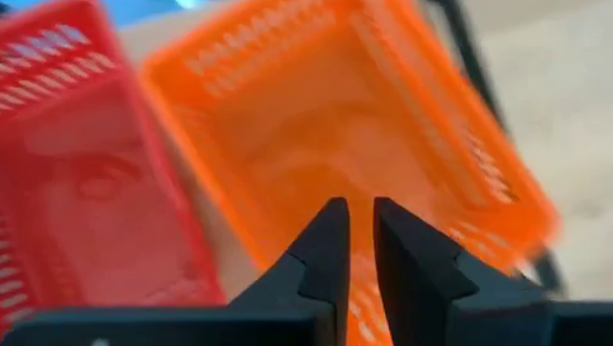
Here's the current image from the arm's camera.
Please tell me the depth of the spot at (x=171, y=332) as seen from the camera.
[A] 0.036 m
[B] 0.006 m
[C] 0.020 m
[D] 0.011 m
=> A
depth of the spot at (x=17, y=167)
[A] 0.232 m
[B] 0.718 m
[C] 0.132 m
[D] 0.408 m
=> A
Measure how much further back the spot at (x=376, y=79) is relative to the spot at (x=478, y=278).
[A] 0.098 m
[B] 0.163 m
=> B
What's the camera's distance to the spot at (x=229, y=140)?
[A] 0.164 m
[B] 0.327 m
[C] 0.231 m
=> C
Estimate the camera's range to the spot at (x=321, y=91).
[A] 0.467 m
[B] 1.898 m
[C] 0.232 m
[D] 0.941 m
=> C
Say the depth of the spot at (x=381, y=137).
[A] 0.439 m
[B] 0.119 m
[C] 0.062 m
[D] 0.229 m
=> D
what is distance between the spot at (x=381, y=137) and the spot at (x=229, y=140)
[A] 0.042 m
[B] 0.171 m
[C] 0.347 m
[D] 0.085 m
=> D
